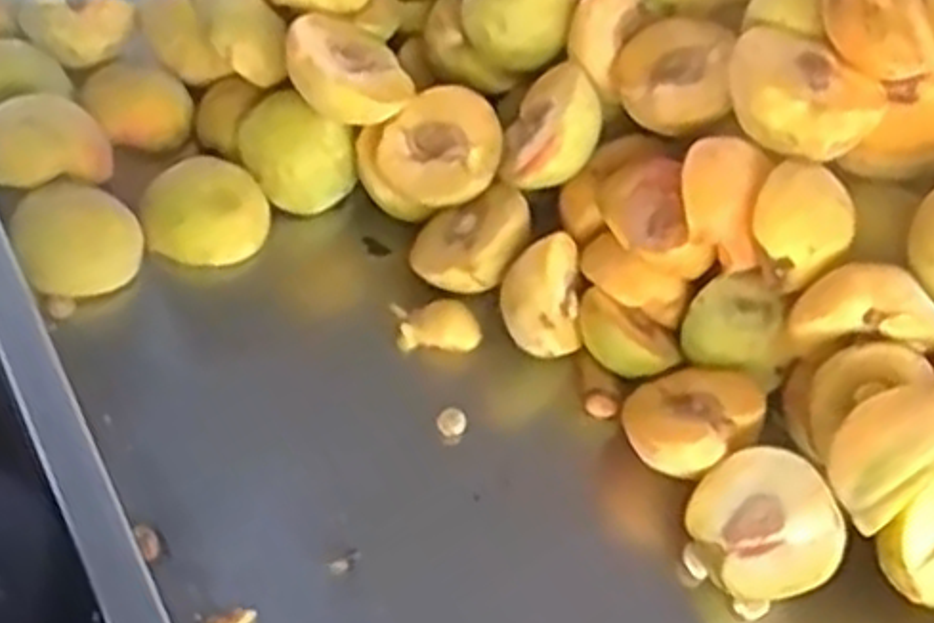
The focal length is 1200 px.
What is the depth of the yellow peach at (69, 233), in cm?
58.0
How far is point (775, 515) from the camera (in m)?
0.50
